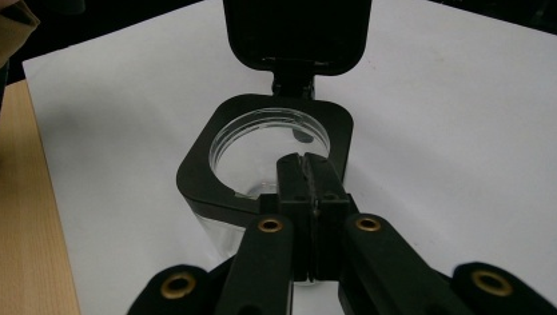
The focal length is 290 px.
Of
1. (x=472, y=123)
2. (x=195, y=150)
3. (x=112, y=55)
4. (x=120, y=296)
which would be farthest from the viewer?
(x=112, y=55)

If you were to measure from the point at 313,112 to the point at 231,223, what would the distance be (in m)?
0.06

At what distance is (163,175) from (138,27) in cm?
29.5

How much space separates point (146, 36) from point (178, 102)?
16.8cm

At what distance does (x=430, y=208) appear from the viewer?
197mm

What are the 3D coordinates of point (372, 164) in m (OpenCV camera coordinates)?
(0.073, 0.006, 0.225)

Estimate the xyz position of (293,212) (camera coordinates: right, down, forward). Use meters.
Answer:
(0.004, 0.015, 0.076)

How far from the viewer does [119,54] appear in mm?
370

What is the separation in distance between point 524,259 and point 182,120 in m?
0.28

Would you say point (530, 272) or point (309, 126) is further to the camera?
point (530, 272)

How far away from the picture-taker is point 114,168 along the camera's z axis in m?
0.24

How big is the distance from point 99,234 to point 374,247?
0.21m

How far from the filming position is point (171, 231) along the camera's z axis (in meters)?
0.20

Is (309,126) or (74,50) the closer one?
(309,126)

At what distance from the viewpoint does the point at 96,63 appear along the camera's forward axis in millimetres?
359

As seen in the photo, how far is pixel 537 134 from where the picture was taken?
0.764 ft

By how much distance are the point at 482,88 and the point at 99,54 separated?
1.456ft

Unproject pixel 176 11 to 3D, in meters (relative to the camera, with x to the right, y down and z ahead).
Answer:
(-0.156, -0.226, 0.445)

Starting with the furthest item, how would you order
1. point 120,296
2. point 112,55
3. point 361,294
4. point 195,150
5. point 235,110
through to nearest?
point 112,55 → point 120,296 → point 235,110 → point 195,150 → point 361,294

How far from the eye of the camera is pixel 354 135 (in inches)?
9.73

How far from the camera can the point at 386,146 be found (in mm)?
236

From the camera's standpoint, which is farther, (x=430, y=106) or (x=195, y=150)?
(x=430, y=106)

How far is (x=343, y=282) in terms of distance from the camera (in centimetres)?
7.3
